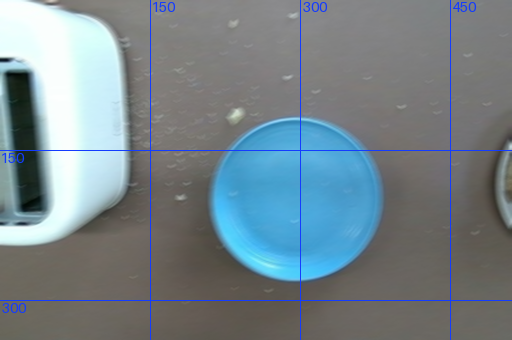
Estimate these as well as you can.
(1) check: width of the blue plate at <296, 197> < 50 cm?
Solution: Yes
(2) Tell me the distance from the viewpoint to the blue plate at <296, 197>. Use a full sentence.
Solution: From the lens, the blue plate at <296, 197> is about 56.4 cm away.
